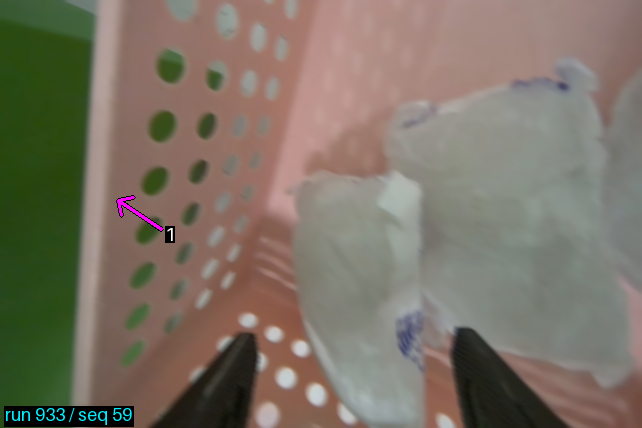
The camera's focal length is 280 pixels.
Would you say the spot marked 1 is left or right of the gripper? Left.
